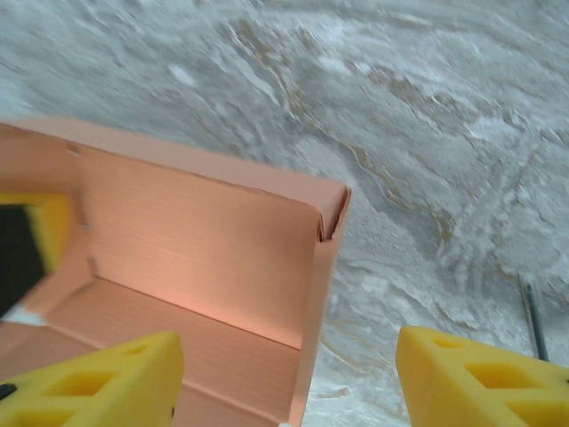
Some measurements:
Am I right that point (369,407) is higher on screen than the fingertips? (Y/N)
N
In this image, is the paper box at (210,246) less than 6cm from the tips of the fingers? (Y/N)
N
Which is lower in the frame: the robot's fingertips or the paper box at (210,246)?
the robot's fingertips
